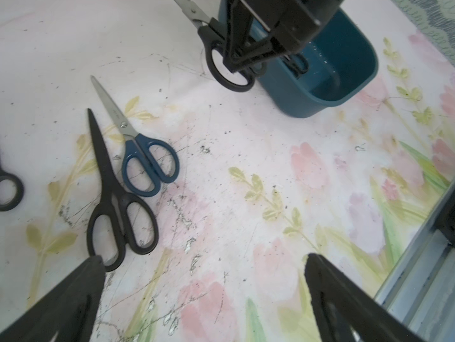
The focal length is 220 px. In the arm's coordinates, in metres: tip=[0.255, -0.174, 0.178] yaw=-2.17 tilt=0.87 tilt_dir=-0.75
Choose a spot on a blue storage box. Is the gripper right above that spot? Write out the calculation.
Blue storage box: at (339, 53)
Where the gripper would land: (180, 251)
Gap right in the picture ≈ 0.256 m
Gap up in the picture ≈ 0.284 m
Picture right, in the arm's axes = (cos(yaw), sin(yaw)) = (cos(-2.17), sin(-2.17)) = (-0.564, -0.826)
Picture up, in the arm's axes = (-sin(yaw), cos(yaw)) = (0.826, -0.564)
Move = gap right · picture right + gap up · picture up = 0.256 · (-0.564, -0.826) + 0.284 · (0.826, -0.564) = (0.090, -0.372) m
Target = tip + move = (0.255, -0.174) + (0.090, -0.372) = (0.345, -0.546) m
Distance to move = √(0.090² + (-0.372)²) = 0.383 m
Lined up (within 0.02 m)? 0.383 ≥ 0.02, so no
